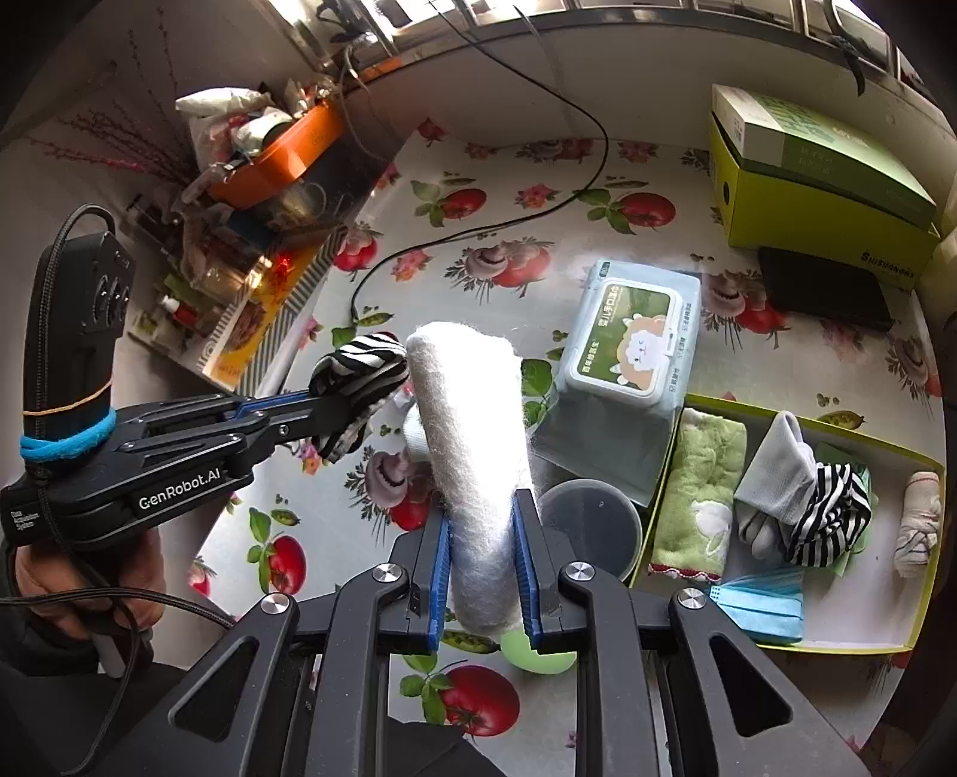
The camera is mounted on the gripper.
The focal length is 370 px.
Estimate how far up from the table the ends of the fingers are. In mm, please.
151 mm

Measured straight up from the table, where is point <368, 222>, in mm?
40 mm

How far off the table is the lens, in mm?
275 mm

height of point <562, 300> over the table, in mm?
0 mm

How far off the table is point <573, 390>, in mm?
63 mm

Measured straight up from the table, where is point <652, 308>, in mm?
66 mm

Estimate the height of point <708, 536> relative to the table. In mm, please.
38 mm

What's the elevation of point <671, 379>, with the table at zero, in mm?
64 mm

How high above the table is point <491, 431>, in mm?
176 mm

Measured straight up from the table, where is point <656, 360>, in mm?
67 mm

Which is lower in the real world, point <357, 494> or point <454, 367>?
point <357, 494>

